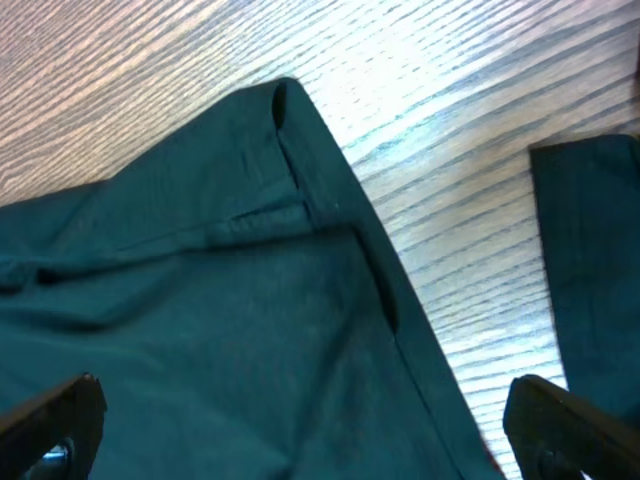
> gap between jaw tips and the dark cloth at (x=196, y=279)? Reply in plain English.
It measures 17.8 cm.
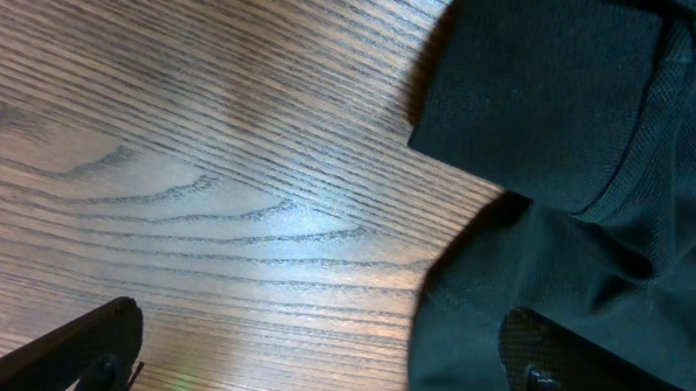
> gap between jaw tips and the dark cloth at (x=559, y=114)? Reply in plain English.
It measures 9.2 cm.
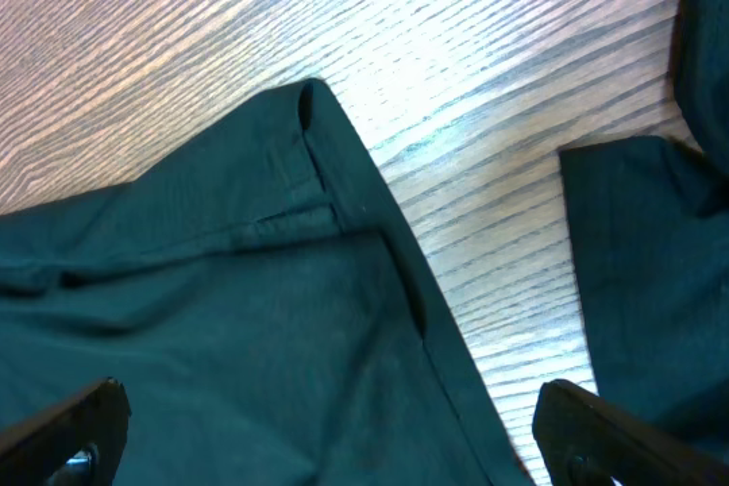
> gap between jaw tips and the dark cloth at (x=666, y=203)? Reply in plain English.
It measures 17.9 cm.
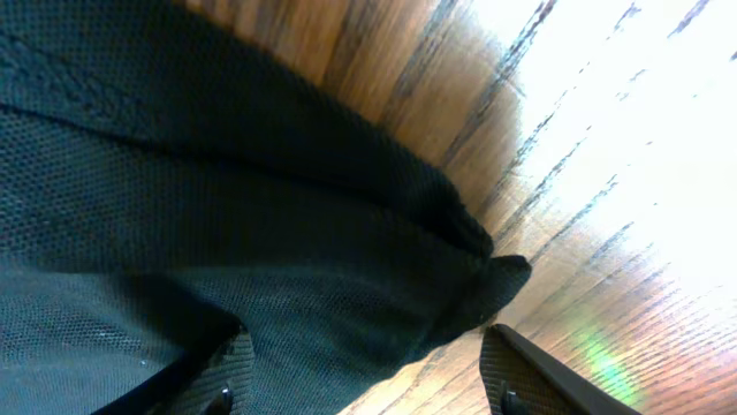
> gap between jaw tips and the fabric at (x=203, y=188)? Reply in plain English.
It measures 5.8 cm.
